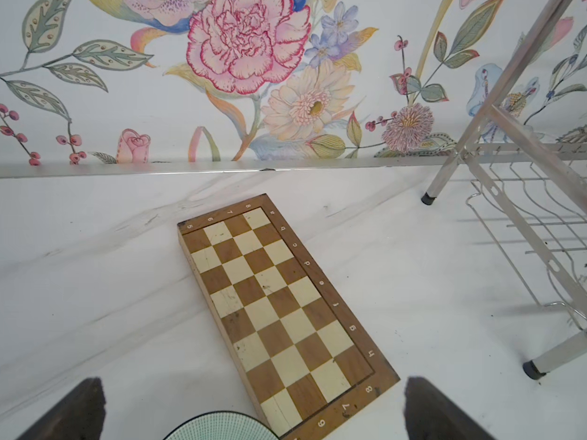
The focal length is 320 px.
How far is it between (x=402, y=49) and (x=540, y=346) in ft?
1.262

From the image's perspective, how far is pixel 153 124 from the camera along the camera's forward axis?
438 millimetres

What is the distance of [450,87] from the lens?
541 millimetres

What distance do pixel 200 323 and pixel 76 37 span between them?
1.112 ft

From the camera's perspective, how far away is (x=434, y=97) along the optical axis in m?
0.547

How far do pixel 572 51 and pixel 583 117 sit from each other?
0.550ft

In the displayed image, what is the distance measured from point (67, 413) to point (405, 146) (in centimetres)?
60.6

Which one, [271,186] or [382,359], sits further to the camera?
[271,186]

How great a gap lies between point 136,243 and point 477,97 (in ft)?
1.901

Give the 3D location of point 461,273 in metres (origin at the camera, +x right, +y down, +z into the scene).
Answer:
(0.206, 0.062, 0.428)

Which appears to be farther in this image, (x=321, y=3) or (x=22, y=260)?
(x=321, y=3)

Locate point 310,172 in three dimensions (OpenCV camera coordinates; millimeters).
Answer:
(23, -69, 498)

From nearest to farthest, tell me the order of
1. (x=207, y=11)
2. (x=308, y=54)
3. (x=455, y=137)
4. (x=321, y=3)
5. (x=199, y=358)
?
1. (x=199, y=358)
2. (x=207, y=11)
3. (x=321, y=3)
4. (x=308, y=54)
5. (x=455, y=137)

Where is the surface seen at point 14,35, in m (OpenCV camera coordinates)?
(-0.316, -0.195, 0.319)

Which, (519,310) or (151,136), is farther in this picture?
(151,136)

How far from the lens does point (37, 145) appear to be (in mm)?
410

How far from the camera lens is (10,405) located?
23.9cm

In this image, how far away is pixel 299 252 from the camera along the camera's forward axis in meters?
0.359

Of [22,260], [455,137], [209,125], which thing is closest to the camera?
[22,260]

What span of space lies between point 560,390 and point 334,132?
1.309 feet

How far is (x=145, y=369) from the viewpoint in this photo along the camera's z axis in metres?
0.280

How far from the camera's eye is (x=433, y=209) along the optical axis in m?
0.496

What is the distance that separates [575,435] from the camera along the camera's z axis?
1.083 ft
